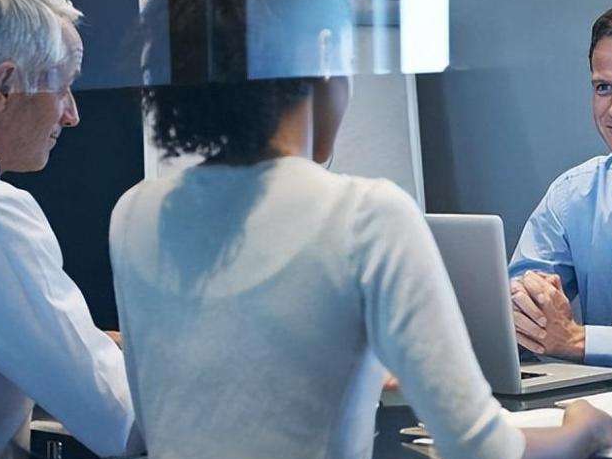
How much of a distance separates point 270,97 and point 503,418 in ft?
1.28

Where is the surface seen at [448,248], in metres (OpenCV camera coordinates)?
(0.19, 0.03, 1.79)

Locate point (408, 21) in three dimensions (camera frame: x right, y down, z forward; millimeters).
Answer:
(145, -293, 1860)

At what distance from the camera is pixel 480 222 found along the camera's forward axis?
1.88 metres

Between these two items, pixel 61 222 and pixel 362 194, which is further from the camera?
pixel 61 222

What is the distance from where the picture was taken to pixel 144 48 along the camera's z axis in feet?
5.38

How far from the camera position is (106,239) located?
142 centimetres

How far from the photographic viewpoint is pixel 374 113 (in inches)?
61.6

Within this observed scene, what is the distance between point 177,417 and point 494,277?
73 centimetres

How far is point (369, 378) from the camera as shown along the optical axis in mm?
1206

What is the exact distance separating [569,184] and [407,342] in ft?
4.51

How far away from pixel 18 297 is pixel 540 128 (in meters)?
1.33

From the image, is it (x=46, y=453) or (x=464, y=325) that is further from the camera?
(x=46, y=453)

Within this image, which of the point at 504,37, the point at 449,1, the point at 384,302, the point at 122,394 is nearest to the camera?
the point at 384,302

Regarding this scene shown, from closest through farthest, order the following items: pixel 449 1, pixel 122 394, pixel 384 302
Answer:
pixel 384 302 < pixel 122 394 < pixel 449 1

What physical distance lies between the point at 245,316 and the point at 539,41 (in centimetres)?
167

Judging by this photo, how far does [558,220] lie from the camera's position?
7.74 ft

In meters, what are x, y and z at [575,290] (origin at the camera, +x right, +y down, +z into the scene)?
(0.49, 0.11, 2.39)

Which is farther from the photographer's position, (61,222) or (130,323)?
(61,222)

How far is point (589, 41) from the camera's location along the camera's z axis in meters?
2.78

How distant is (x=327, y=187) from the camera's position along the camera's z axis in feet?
3.93

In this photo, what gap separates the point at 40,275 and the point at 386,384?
63 cm

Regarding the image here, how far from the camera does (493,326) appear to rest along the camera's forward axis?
6.22 feet
